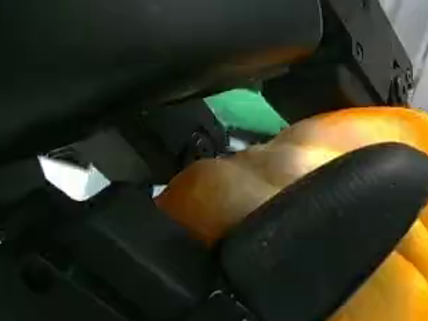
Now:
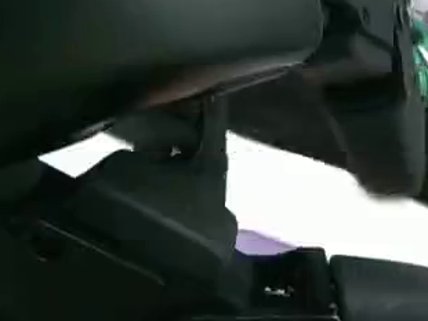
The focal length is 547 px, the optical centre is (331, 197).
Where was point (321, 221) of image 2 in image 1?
out of view
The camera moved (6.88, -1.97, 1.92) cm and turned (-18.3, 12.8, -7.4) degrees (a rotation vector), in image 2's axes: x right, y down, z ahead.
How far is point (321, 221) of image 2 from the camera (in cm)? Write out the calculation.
Match in image 1: out of view, so can't triangulate
Estimated depth ≈ 44.7 cm
